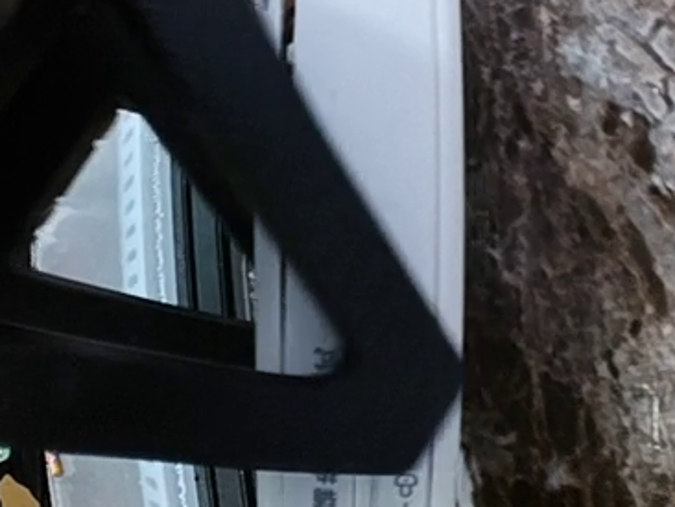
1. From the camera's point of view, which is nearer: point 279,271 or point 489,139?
Point 279,271 is closer.
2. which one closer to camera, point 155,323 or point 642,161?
The nearer one is point 642,161.
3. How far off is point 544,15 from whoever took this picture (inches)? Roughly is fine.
The depth is 3 inches.
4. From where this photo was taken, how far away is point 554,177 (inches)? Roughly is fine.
Around 3 inches.
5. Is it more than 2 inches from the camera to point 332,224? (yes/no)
yes
